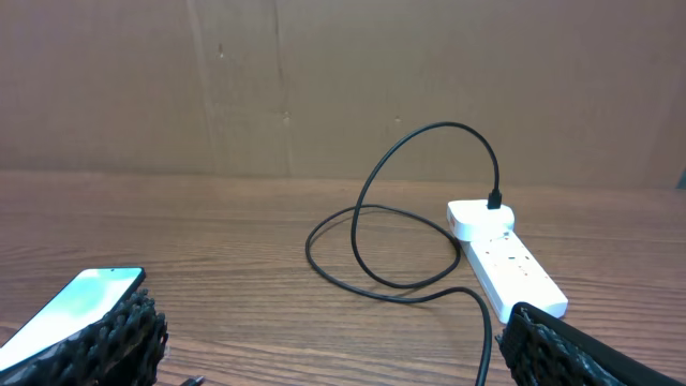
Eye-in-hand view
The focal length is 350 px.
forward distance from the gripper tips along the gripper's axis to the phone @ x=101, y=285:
22.1 centimeters
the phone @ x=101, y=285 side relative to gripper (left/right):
left
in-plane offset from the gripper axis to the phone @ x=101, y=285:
25.8 centimeters to the left, 17.4 centimeters down
